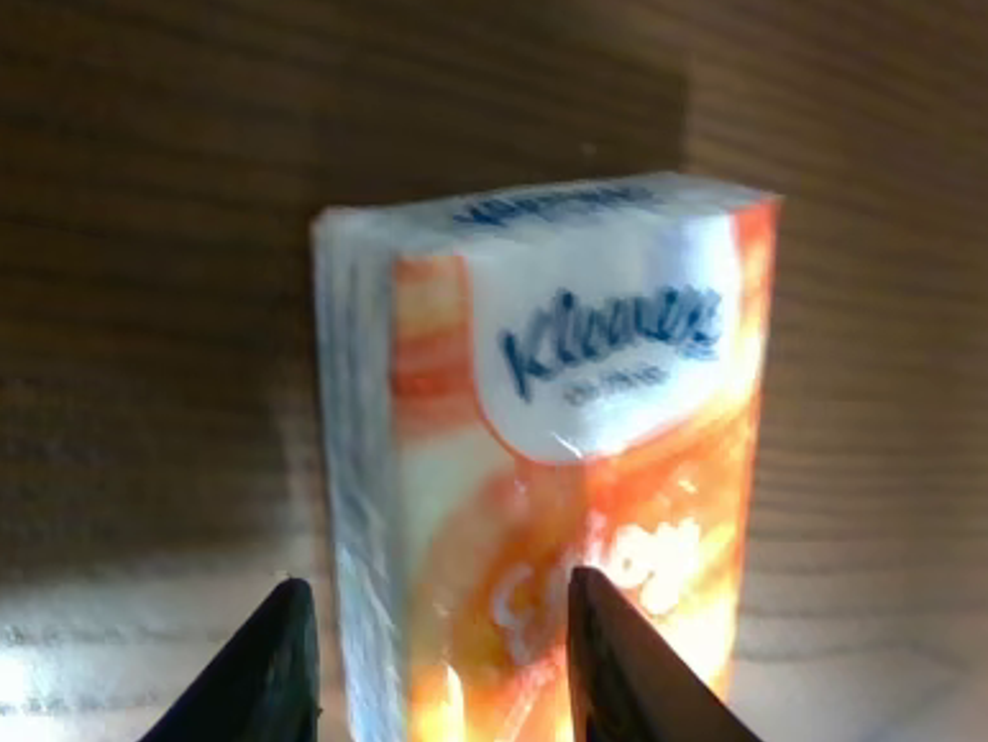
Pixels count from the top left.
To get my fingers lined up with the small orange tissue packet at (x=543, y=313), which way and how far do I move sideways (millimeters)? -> 13 millimeters right.
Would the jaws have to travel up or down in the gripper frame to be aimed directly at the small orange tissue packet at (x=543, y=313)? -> Up.
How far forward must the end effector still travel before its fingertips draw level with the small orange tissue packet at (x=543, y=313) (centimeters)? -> Approximately 0.9 centimeters.
